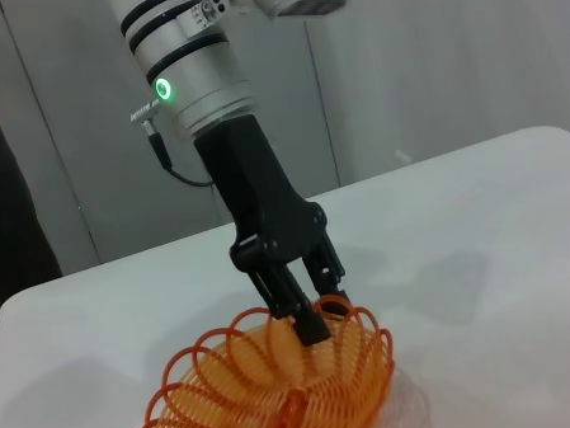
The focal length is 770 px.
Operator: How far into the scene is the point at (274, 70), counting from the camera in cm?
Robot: 214 cm
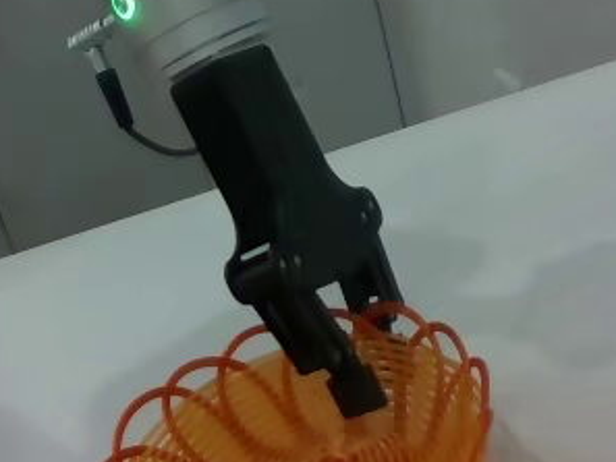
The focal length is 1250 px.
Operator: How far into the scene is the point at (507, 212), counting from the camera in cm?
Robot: 68 cm
